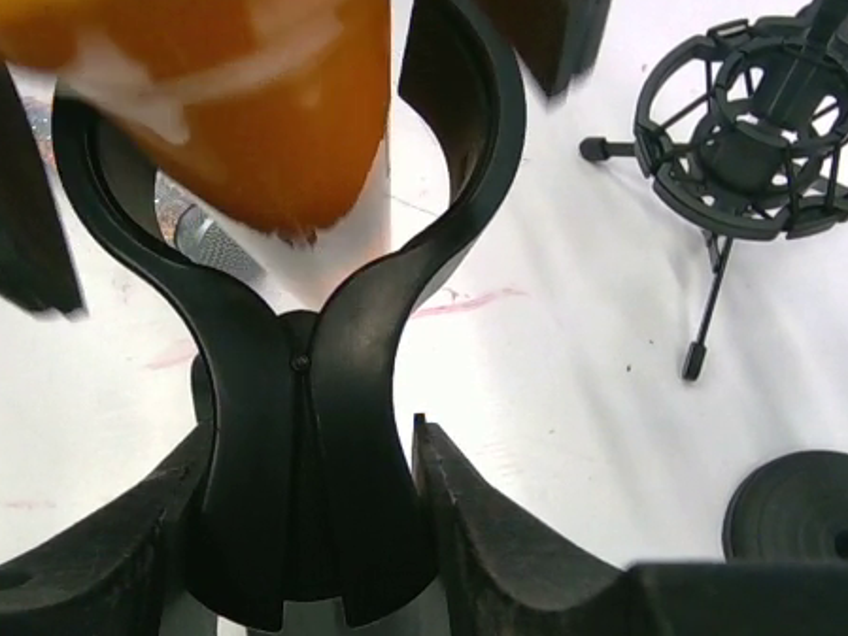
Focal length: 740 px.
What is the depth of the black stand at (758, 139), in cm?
29.8
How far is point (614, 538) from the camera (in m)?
0.398
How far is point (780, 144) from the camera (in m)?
0.269
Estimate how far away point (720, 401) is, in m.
0.427
